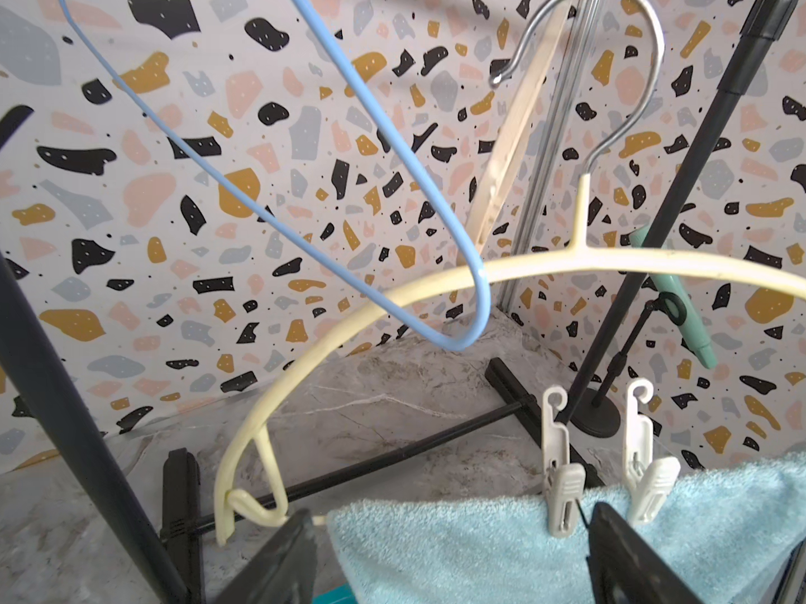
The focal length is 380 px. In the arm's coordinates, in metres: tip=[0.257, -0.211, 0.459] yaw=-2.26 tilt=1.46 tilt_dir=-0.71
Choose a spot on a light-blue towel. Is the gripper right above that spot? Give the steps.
Light-blue towel: pixel (458, 566)
Where the gripper would land: below the image
Gap right in the image ~ 0.030 m
Gap up in the image ~ 0.057 m
Image right, in the arm's axes = (cos(yaw), sin(yaw)) = (cos(-2.26), sin(-2.26)) = (-0.636, -0.772)
Image up, in the arm's axes = (-sin(yaw), cos(yaw)) = (0.772, -0.636)
Move = gap right * image right + gap up * image up = 0.030 * (-0.636, -0.772) + 0.057 * (0.772, -0.636) = (0.025, -0.059) m
Target = tip + move = (0.257, -0.211) + (0.025, -0.059) = (0.282, -0.270) m
Length of the move = sqrt(0.025**2 + (-0.059)**2) = 0.064 m
Lined up (within 0.02 m)? 0.064 >= 0.02, so no
